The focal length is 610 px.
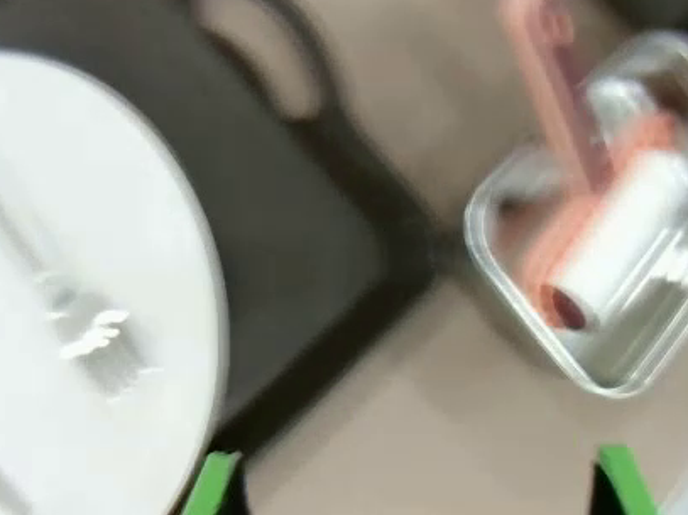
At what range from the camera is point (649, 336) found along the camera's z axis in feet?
0.94

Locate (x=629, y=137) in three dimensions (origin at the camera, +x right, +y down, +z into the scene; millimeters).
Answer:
(146, -64, 290)

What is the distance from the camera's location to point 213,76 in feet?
0.95

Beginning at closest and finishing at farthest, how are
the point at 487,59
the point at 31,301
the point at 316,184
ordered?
1. the point at 31,301
2. the point at 316,184
3. the point at 487,59

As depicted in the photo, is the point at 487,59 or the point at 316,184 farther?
the point at 487,59

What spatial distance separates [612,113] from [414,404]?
0.18 metres

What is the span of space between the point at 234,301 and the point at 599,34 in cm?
27.5

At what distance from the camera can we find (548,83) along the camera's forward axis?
23.5 centimetres

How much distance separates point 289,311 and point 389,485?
0.333 feet

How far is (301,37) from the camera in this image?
1.002ft

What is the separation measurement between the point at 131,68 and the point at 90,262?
0.10 m

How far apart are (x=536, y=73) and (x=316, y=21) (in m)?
0.13

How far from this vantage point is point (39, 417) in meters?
0.25

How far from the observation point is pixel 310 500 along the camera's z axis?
28.5cm

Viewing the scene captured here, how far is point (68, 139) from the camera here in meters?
0.26

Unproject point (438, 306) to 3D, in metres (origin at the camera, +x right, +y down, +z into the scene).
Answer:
(0.048, 0.025, 0.309)

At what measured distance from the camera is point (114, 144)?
259 millimetres

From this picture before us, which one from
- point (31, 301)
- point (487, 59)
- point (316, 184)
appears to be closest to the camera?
point (31, 301)

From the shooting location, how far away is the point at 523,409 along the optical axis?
1.036 ft

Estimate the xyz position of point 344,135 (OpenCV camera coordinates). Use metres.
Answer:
(-0.001, -0.061, 0.304)

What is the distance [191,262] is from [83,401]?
0.260 feet

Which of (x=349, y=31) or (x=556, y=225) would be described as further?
(x=349, y=31)

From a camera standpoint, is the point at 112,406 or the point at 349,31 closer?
the point at 112,406
